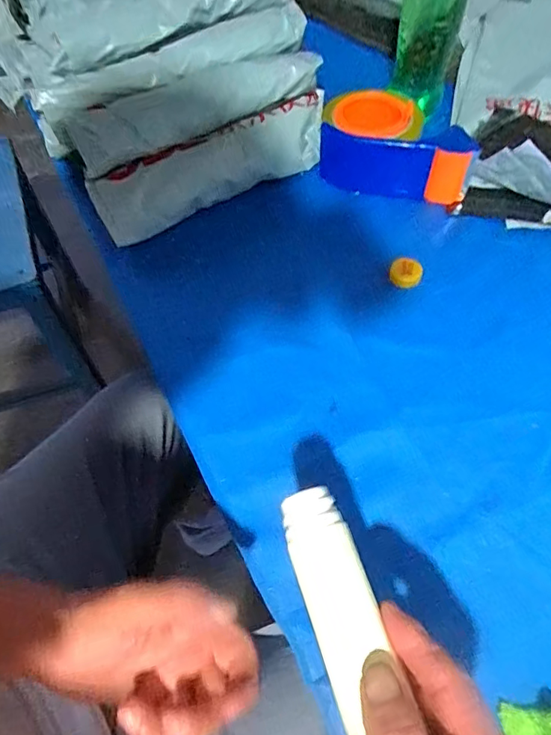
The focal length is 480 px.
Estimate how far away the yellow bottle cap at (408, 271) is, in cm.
43.7
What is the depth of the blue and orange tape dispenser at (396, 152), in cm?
49.6
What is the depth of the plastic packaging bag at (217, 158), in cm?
49.1
